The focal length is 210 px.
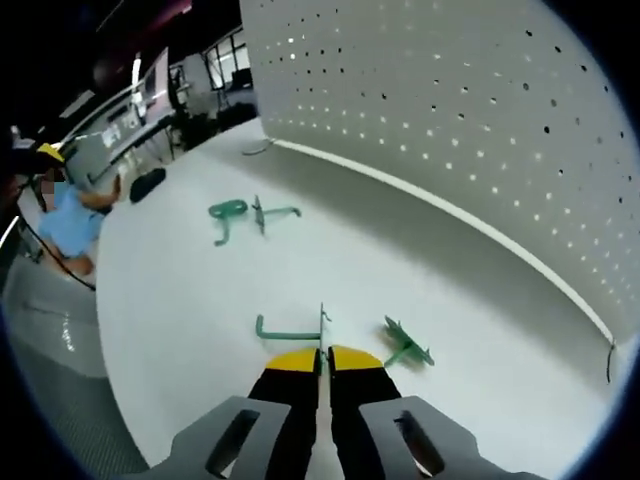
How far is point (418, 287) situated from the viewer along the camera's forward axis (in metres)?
0.15

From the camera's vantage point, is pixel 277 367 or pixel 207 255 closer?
pixel 277 367

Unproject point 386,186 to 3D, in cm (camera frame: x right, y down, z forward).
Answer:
(7.1, -7.0, 22.8)

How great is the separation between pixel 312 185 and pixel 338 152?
65 mm

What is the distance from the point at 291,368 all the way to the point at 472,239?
0.627 ft

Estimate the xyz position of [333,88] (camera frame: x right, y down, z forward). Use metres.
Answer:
(0.011, -0.181, 0.191)

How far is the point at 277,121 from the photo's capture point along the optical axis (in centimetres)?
29.7

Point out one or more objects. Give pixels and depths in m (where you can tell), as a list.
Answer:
- person (70, 215)
- mounting plate (450, 100): 0.121 m
- green hook assembly (288, 336): 0.132 m

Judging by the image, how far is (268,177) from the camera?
0.26 metres

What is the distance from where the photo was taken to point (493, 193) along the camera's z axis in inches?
5.68

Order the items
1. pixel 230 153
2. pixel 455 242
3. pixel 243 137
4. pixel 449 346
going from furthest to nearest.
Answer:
pixel 243 137 > pixel 230 153 > pixel 455 242 > pixel 449 346

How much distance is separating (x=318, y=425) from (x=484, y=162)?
0.23 m

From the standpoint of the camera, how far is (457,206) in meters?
0.18

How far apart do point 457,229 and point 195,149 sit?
55.9cm

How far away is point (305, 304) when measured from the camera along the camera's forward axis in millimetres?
147

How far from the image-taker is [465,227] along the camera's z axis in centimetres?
17.9

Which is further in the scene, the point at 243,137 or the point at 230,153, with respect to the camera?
the point at 243,137

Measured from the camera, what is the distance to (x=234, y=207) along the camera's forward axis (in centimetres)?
20.8
